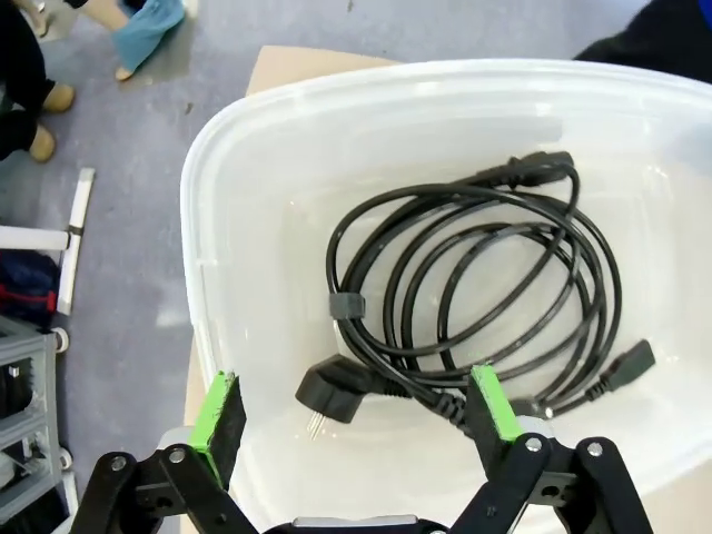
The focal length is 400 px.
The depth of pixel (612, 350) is 248 millimetres.
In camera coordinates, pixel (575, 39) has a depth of 1103 millimetres.
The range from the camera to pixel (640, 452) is 174 millimetres.
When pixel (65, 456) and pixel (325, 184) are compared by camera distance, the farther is pixel (65, 456).
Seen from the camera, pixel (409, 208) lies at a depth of 224 millimetres.
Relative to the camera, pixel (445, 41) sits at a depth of 1110 millimetres.
